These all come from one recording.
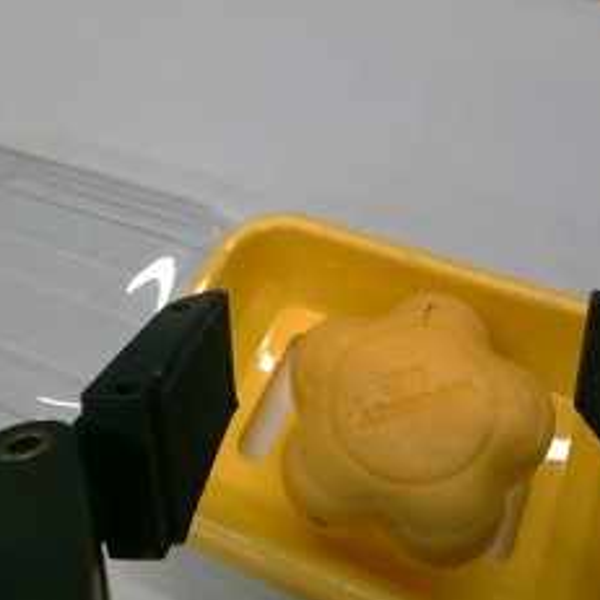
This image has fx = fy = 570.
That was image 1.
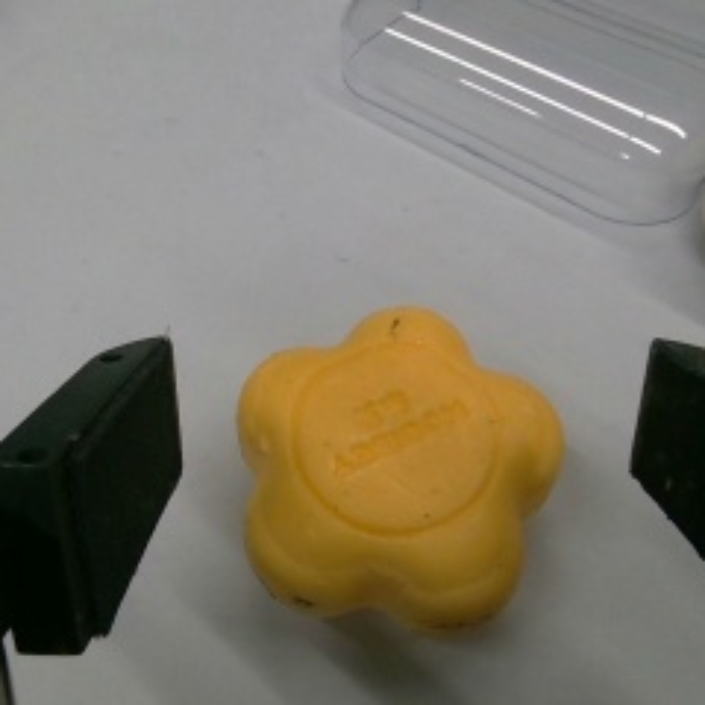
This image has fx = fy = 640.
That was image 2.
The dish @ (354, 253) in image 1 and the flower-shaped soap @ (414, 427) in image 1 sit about 2.3 inches from each other.
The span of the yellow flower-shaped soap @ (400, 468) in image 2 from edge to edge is 2.3 inches.
